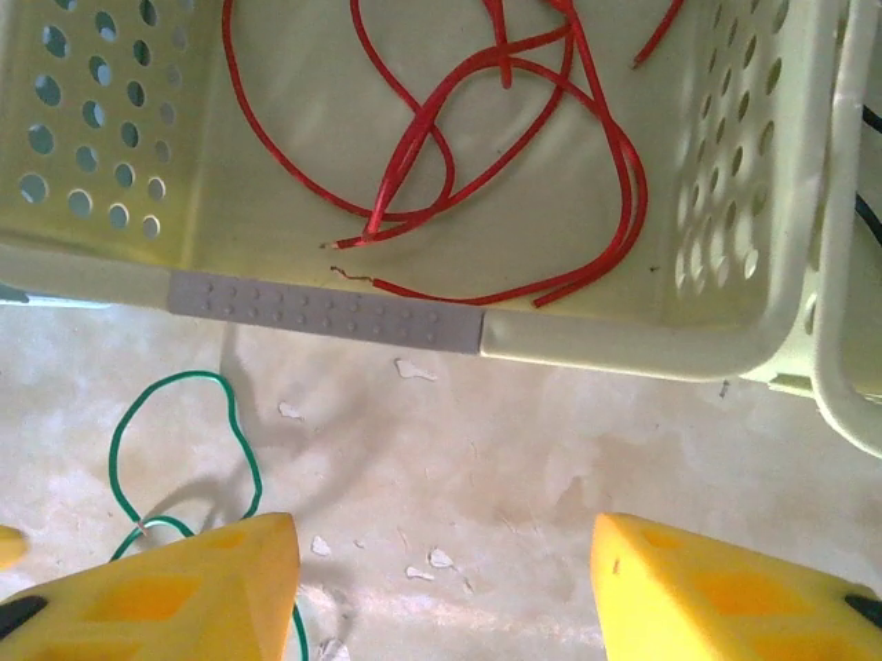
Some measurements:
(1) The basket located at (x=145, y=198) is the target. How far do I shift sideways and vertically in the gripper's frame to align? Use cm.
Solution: Left: 10.9 cm, up: 3.2 cm.
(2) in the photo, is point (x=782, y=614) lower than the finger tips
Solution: Yes.
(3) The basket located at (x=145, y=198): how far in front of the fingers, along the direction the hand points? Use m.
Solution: 0.132 m.
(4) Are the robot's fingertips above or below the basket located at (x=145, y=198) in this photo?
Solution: Below.
